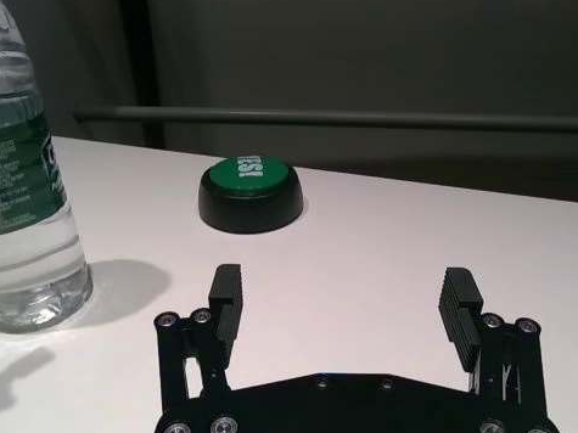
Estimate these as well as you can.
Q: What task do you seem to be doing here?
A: Possibly reaching for the green button
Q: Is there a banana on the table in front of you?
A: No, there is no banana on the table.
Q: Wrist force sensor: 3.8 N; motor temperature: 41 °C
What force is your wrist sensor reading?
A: My wrist force sensor reads 3.8 N.
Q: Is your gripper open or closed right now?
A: My gripper is open.
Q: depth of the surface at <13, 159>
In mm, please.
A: About 227 millimetres.
